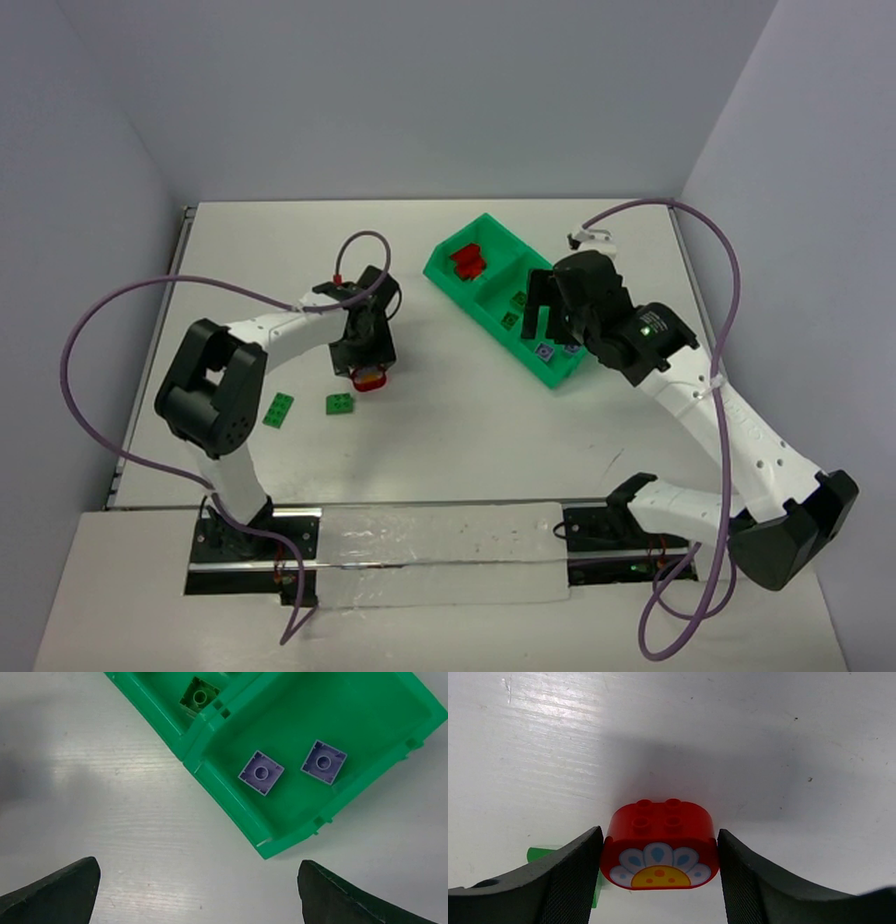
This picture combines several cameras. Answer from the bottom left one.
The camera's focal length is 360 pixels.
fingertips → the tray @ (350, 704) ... 265 mm
